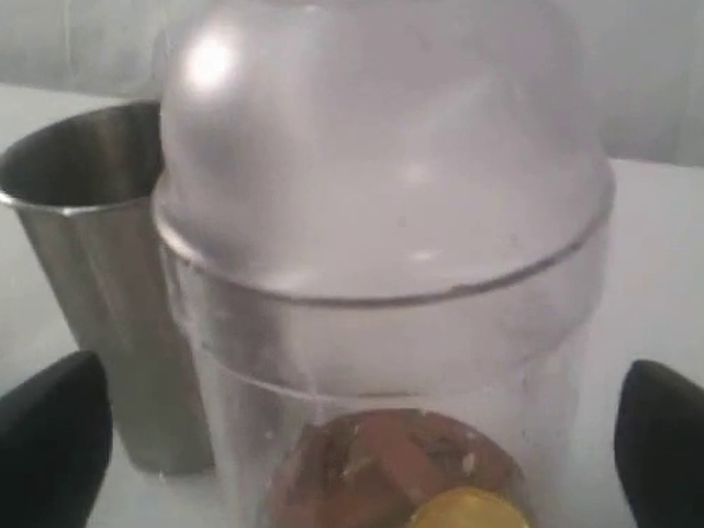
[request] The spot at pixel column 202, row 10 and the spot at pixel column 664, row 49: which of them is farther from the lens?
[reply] The spot at pixel column 202, row 10.
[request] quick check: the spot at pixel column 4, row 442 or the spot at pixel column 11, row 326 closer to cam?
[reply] The spot at pixel column 4, row 442.
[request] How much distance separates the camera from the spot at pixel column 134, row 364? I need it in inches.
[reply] ~9.8 inches.
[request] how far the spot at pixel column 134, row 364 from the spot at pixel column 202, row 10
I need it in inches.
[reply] ~18.1 inches.
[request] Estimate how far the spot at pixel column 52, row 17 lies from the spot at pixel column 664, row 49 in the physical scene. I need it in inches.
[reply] ~22.3 inches.
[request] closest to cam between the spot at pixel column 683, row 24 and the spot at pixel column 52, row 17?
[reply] The spot at pixel column 683, row 24.
